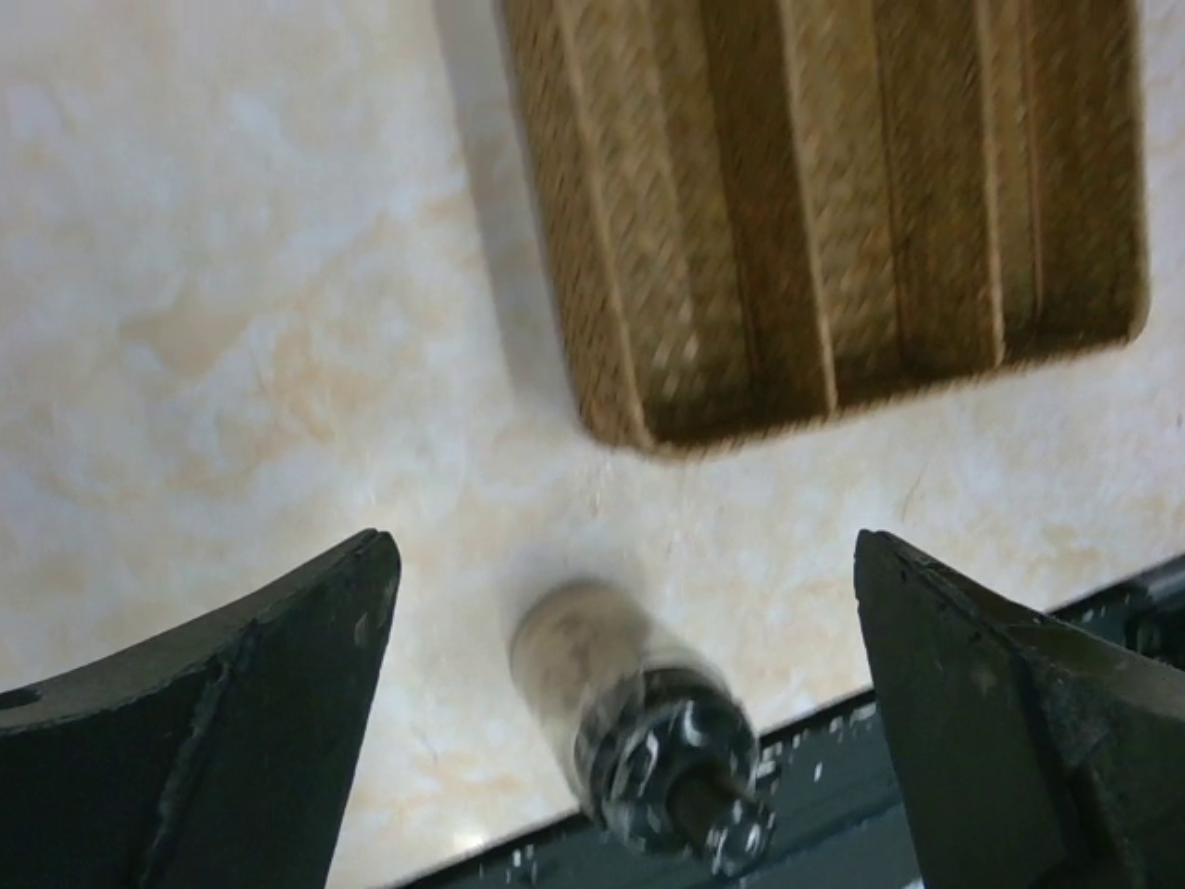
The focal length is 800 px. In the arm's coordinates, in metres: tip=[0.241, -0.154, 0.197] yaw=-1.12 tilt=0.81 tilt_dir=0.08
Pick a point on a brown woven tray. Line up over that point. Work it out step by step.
Brown woven tray: at (841, 171)
Going straight down, the gripper lands at: (459, 437)
Gap right in the picture ~ 0.172 m
Gap up in the picture ~ 0.115 m
Picture right, in the arm's axes = (cos(yaw), sin(yaw)) = (cos(-1.12), sin(-1.12)) = (0.436, -0.900)
Picture up, in the arm's axes = (-sin(yaw), cos(yaw)) = (0.900, 0.436)
Move = gap right * picture right + gap up * picture up = 0.172 * (0.436, -0.900) + 0.115 * (0.900, 0.436) = (0.178, -0.105) m
New position = tip + move = (0.241, -0.154) + (0.178, -0.105) = (0.419, -0.259) m
Length of the move = sqrt(0.178**2 + (-0.105)**2) = 0.207 m
Lined up already (within 0.02 m)? 0.207 >= 0.02, so no
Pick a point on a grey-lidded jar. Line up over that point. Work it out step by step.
Grey-lidded jar: at (650, 736)
Going straight down, the gripper lands at: (459, 437)
Gap right in the picture ~ 0.039 m
Gap up in the picture ~ -0.081 m
Picture right, in the arm's axes = (cos(yaw), sin(yaw)) = (cos(-1.12), sin(-1.12)) = (0.436, -0.900)
Picture up, in the arm's axes = (-sin(yaw), cos(yaw)) = (0.900, 0.436)
Move = gap right * picture right + gap up * picture up = 0.039 * (0.436, -0.900) + (-0.081) * (0.900, 0.436) = (-0.056, -0.070) m
New position = tip + move = (0.241, -0.154) + (-0.056, -0.070) = (0.185, -0.224) m
Length of the move = sqrt((-0.056)**2 + (-0.070)**2) = 0.090 m
Lined up already (within 0.02 m)? 0.090 >= 0.02, so no
